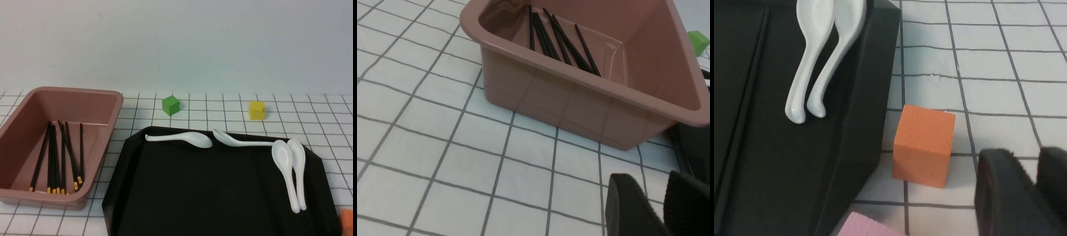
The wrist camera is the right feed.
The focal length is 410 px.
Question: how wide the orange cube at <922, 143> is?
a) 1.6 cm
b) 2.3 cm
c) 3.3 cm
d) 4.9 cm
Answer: c

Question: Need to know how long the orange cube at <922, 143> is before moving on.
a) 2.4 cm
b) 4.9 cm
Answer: b

